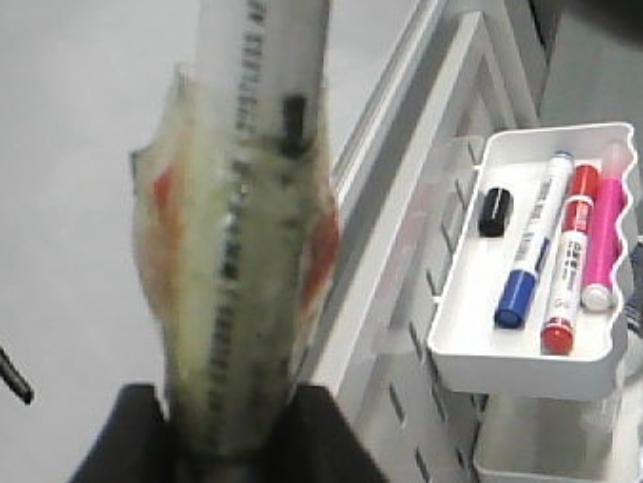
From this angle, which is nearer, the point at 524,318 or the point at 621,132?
the point at 524,318

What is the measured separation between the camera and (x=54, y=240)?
0.764 ft

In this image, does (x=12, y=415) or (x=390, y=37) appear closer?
(x=12, y=415)

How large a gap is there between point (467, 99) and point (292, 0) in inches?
19.87

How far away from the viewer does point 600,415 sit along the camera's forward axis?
531mm

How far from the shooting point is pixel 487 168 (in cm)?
59.9

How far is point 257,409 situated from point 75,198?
0.15 metres

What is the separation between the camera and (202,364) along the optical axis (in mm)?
104

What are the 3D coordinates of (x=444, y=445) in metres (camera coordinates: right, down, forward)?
(0.061, 0.103, 0.494)

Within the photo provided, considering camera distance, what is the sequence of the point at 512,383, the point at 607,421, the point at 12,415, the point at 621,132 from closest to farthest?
the point at 12,415 < the point at 512,383 < the point at 607,421 < the point at 621,132

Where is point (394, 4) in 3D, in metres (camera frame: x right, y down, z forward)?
(0.037, -0.120, 0.475)

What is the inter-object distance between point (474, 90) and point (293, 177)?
1.685 feet

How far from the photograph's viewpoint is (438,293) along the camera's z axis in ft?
1.66

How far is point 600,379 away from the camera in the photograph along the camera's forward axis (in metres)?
0.45

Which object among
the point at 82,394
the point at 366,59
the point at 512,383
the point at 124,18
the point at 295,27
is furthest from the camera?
the point at 512,383

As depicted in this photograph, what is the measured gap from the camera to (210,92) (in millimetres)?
94

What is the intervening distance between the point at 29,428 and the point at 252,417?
0.428 ft

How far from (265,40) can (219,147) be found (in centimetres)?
1.2

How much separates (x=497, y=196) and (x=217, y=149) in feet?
1.61

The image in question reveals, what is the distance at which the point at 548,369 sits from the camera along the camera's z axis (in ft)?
1.50

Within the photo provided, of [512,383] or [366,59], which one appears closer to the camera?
[366,59]

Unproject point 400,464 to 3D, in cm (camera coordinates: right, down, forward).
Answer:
(3.5, 10.1, 43.9)

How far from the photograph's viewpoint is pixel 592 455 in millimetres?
521
